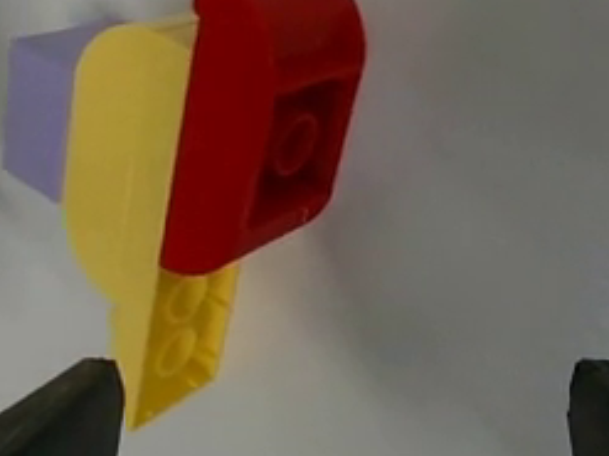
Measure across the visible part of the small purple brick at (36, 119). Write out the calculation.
True span ≈ 3.5 cm
Edge pixels: (17, 179), (64, 31)
Span in pixels = sqrt((64 - 17)^2 + (179 - 31)^2) = 155 px
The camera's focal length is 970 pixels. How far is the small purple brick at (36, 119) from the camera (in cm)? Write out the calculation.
Distance from the camera = focal length * true span / span in pixels = 970 * 3.5 / 155 = 21.9 cm
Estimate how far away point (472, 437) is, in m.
0.209
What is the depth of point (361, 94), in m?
0.197
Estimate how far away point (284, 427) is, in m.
0.239
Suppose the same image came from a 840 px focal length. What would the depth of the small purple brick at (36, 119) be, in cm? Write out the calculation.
Distance from the camera = focal length * true span / span in pixels = 840 * 3.5 / 155 = 19.0 cm
